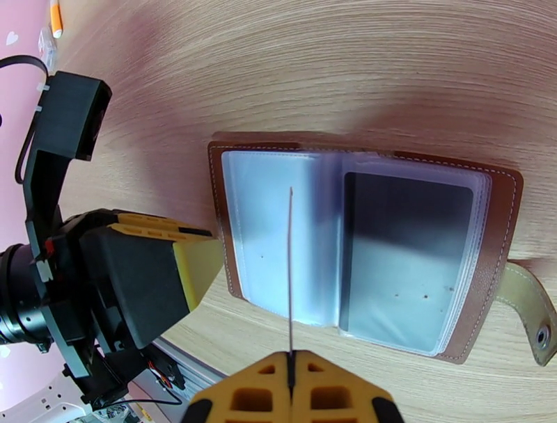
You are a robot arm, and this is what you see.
Q1. How far does point <348, 25> lie from the point of view of this shot? Reply in plain English.
A1. From where the picture was taken, point <348, 25> is about 10.2 cm away.

Q2. What's the spatial distance between the desk located at <418, 69> and the card holder located at <503, 229>? Reply in plain English.
A2. The distance separating the desk located at <418, 69> and the card holder located at <503, 229> is roughly 7.5 cm.

Q3. How far does the camera sit from the card holder located at <503, 229>? Reply in plain English.
A3. The estimated depth of the card holder located at <503, 229> from the camera is 9.7 cm.

Q4. point <234, 157> or point <434, 74> nearer to camera
Reply in plain English.
A4. In the depth comparison of point <234, 157> and point <434, 74>, the closer one is point <434, 74>.

